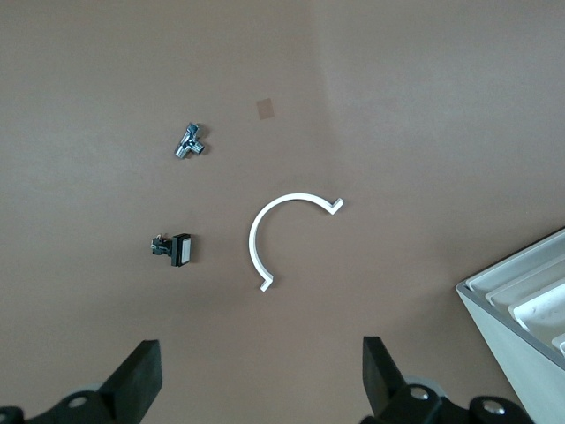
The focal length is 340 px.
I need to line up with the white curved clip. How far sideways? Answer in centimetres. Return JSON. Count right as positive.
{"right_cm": 2.9}
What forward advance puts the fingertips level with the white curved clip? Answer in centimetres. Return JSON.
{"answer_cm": 40.4}
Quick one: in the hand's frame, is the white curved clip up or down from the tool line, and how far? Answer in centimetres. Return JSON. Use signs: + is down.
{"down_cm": -5.9}
